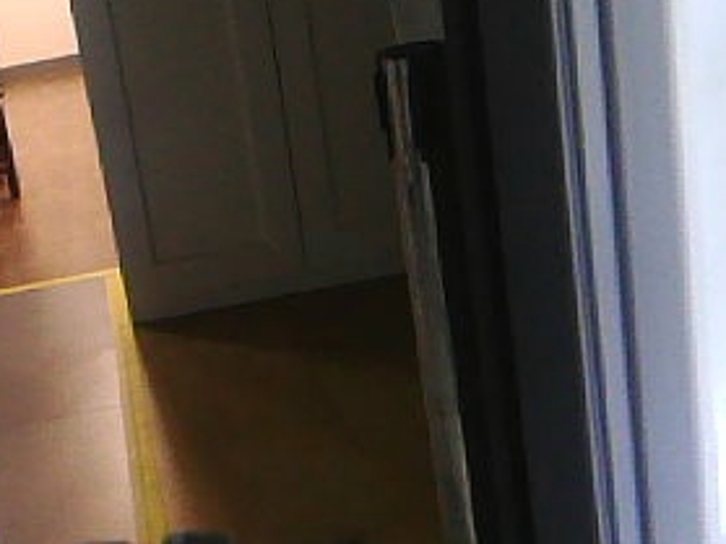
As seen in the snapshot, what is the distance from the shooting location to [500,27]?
603 millimetres

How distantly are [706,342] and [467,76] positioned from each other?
0.164 meters

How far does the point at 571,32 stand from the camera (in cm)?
59.2

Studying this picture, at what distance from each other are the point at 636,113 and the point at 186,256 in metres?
2.834

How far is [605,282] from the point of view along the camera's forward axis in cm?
61.9

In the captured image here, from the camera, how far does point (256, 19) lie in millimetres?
3229

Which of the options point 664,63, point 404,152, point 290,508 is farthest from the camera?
point 290,508

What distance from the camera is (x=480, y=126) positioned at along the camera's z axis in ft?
2.060

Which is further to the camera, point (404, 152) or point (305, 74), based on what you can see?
point (305, 74)

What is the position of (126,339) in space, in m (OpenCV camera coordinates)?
(-0.582, 0.168, 3.134)

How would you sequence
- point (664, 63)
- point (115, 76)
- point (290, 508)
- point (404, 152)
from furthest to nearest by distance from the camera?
point (115, 76) > point (290, 508) > point (404, 152) > point (664, 63)

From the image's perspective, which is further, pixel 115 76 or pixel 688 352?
pixel 115 76

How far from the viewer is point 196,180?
10.900 feet

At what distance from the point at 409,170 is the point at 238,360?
2109mm

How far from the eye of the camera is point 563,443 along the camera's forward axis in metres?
0.651

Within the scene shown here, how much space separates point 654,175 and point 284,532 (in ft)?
5.505

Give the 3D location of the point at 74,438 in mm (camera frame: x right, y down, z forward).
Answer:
(-591, 344, 2588)

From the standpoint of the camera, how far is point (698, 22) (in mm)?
654

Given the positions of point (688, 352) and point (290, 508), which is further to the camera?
point (290, 508)

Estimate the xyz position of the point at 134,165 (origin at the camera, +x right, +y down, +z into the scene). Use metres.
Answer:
(-0.590, -0.279, 3.292)

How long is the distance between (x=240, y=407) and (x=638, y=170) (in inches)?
85.38

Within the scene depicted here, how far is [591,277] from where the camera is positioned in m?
0.622

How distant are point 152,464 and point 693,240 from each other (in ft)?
6.580
